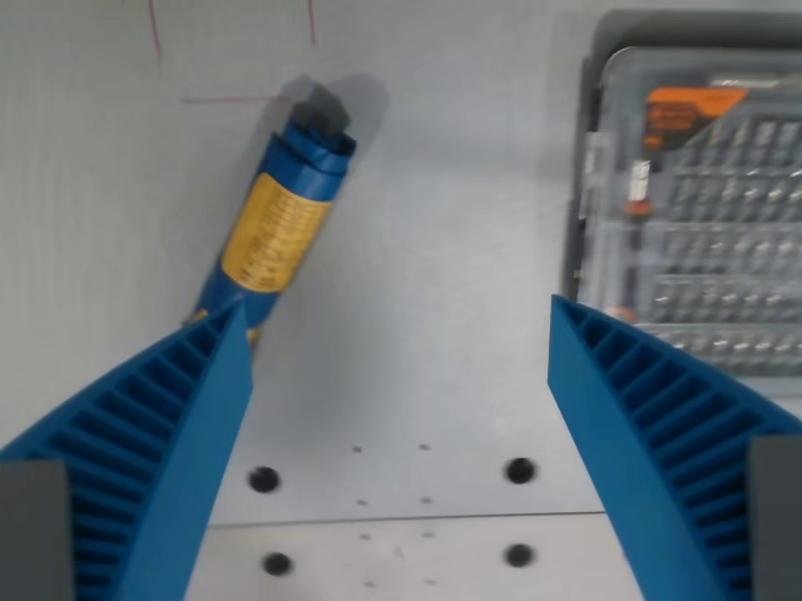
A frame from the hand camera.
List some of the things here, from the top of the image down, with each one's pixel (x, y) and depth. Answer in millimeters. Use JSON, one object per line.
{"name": "blue cylindrical tube", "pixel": [302, 169], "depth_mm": 305}
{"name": "screwdriver bit set case", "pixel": [691, 208], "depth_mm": 337}

